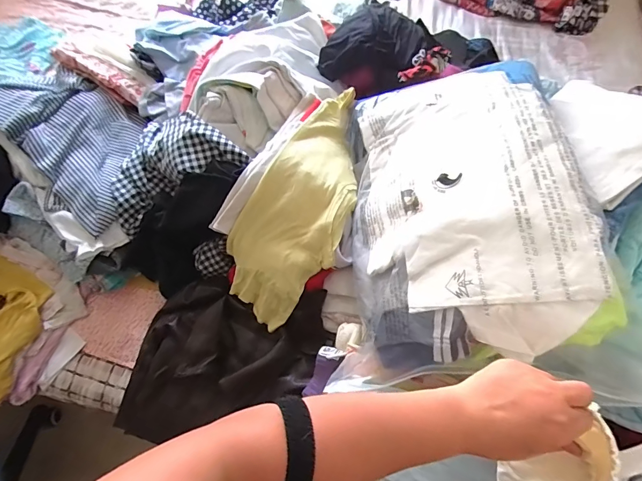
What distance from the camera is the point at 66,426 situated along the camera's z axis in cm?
113.4

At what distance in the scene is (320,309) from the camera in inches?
30.09

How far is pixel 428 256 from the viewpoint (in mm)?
541

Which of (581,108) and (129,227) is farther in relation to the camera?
(129,227)

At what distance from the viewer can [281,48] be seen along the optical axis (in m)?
0.84

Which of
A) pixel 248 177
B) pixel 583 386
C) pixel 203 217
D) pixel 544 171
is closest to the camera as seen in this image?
pixel 583 386

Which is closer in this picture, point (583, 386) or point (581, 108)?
point (583, 386)

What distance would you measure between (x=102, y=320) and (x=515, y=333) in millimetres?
785

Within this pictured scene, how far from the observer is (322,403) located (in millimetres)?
299

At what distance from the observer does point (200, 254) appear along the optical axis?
769mm

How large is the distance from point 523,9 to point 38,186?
4.579ft

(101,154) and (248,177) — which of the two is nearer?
(248,177)

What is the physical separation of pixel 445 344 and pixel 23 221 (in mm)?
853

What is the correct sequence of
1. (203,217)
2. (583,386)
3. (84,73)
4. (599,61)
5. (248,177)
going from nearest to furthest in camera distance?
(583,386)
(248,177)
(203,217)
(84,73)
(599,61)

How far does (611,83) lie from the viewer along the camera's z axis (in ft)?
3.46

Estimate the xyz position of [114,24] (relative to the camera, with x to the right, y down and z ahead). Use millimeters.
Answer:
(-673, -706, 1240)

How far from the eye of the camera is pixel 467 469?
0.53 meters

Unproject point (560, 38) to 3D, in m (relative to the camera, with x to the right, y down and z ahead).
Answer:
(0.715, -0.603, 1.136)

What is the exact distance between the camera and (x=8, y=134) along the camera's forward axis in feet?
2.57

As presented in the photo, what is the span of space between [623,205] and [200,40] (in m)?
0.93

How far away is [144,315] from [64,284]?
18.0 centimetres

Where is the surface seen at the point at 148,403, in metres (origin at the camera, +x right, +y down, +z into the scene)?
(-0.318, 0.300, 0.698)

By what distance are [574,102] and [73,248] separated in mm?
986
